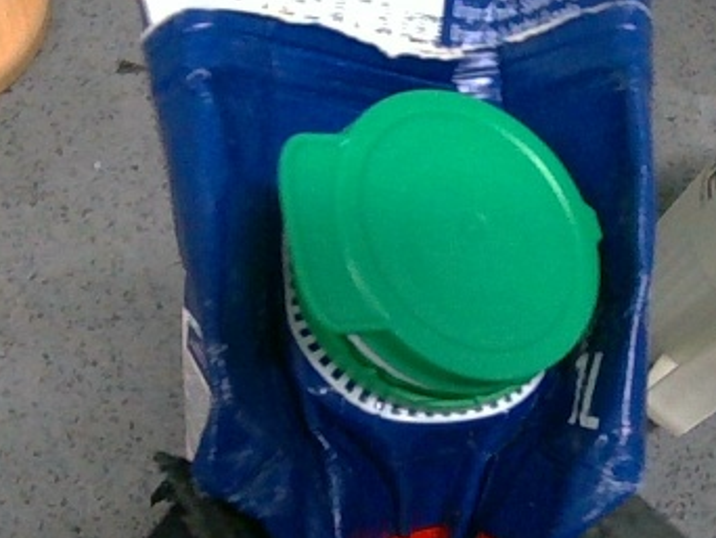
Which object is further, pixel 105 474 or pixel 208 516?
pixel 105 474

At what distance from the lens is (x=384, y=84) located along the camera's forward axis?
8.2cm

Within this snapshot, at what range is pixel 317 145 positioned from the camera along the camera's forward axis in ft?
0.24

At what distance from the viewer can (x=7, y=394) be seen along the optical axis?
0.26 meters

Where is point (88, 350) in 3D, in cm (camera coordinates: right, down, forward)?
(-9.1, 2.8, 27.7)

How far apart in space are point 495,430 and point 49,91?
11.67 inches

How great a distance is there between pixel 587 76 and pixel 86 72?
0.29 metres

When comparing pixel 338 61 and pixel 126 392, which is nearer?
pixel 338 61

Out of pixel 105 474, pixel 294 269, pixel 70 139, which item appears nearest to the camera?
pixel 294 269

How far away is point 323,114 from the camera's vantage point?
79 millimetres

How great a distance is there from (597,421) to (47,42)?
1.054ft

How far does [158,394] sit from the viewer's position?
27.3cm

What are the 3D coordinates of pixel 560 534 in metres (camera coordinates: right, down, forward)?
(0.019, 0.024, 0.077)

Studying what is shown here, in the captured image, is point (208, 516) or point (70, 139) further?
point (70, 139)

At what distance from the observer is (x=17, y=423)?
260mm

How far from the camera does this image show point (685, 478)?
291 millimetres

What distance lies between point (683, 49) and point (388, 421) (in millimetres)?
379

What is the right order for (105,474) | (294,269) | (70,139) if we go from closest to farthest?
(294,269), (105,474), (70,139)

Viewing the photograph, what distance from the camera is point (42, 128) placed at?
31.8cm

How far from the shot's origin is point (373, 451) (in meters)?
0.08

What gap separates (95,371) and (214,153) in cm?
21.8

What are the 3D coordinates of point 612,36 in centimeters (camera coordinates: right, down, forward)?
(2.4, -2.2, 8.1)

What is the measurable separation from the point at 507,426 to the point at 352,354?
1.8 cm
